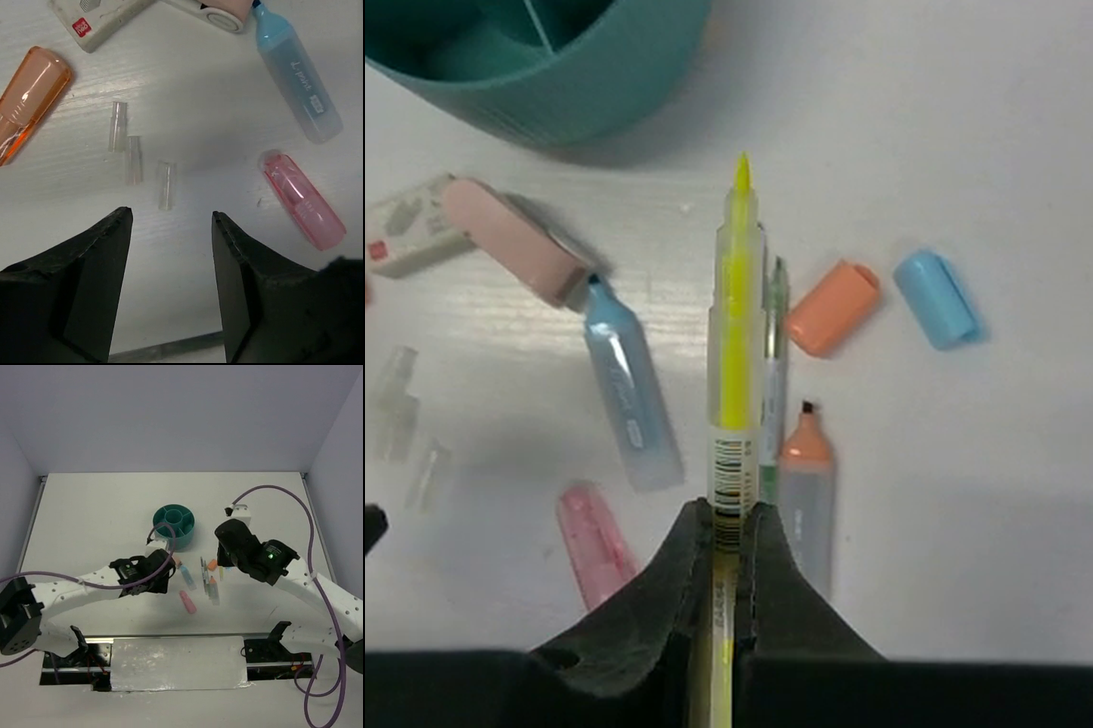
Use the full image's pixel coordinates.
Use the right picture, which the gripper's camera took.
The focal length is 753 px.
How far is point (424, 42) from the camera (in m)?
0.316
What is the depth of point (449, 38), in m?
0.323
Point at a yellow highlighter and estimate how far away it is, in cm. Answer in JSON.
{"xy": [737, 319], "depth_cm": 12.6}
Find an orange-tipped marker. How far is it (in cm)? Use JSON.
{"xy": [805, 482], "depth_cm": 33.6}
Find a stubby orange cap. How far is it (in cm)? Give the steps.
Location: (831, 304)
Endpoints: (812, 287), (854, 329)
Size in pixels = sqrt((854 - 812)^2 + (329 - 287)^2) = 59 px
Physical size ≈ 2.6 cm
Depth = focal length * physical size / size in pixels = 753 * 2.6 / 59 = 33.2 cm
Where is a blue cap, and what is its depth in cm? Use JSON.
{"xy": [935, 296], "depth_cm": 31.1}
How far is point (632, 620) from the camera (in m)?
0.088
